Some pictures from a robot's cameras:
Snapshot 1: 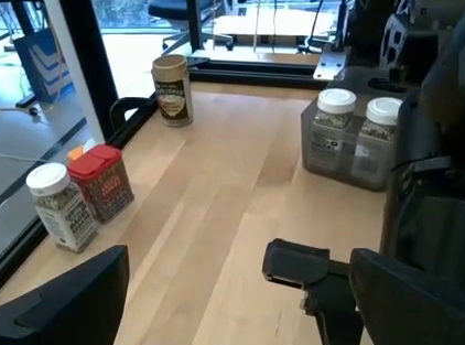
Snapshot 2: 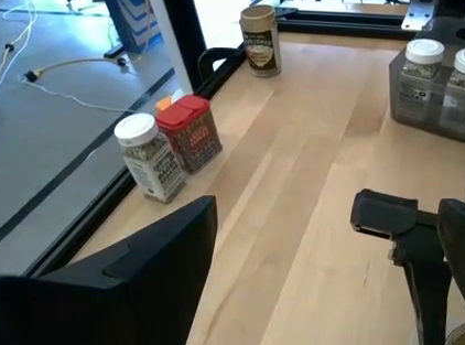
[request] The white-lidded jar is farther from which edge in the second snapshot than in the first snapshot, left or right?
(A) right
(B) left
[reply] (B) left
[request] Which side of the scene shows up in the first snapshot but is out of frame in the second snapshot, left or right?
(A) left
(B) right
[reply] (B) right
